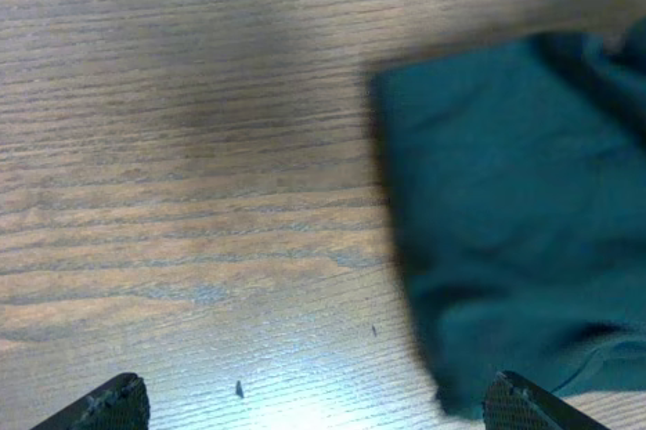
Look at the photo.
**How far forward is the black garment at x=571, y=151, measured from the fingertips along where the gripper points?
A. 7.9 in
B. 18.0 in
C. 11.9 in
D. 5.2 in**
A. 7.9 in

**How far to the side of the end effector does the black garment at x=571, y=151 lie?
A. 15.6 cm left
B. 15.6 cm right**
B. 15.6 cm right

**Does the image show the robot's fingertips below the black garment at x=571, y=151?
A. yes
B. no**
A. yes

